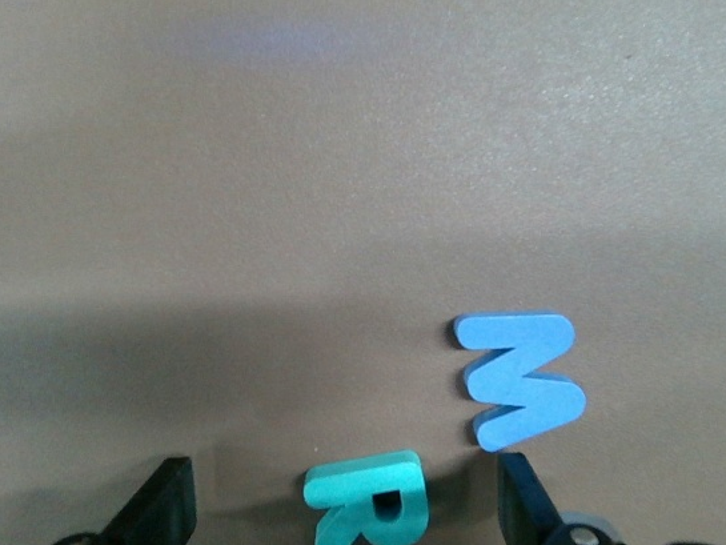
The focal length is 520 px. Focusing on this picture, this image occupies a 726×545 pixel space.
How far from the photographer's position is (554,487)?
5.88 inches

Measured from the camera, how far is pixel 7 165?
14.6cm

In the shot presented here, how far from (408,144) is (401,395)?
0.07m

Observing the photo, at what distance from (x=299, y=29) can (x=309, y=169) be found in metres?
0.04

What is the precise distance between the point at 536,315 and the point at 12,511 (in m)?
0.16

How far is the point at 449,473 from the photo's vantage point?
0.492 ft

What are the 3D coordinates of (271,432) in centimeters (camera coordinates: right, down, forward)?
(-2.7, 4.7, 15.1)

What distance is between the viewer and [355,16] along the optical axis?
0.14 metres

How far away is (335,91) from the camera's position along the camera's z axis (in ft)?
0.46

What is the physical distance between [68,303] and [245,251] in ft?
0.17

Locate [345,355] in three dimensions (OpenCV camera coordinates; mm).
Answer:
(-5, 24, 148)

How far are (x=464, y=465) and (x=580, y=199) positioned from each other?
84 mm

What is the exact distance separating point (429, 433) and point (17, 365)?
0.12 meters

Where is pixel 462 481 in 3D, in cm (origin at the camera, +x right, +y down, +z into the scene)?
(2.9, 6.2, 15.0)

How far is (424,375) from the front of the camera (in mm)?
148

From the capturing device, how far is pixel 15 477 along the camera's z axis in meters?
0.15

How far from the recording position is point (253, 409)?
0.493ft

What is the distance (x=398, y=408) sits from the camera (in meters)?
0.15
